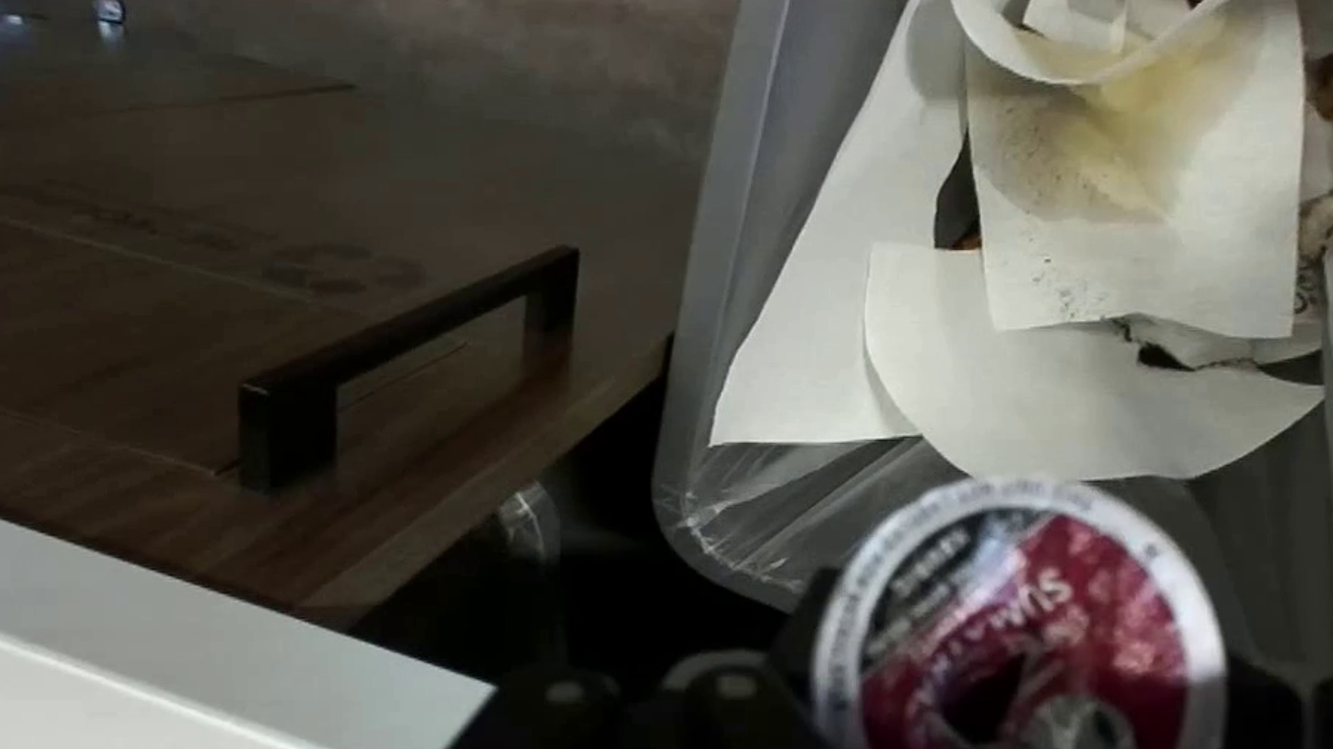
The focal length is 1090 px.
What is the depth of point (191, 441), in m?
0.352
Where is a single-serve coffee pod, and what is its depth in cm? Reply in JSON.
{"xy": [1018, 672], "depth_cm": 13.2}
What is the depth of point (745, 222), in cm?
46.9
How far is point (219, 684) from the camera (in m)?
0.240
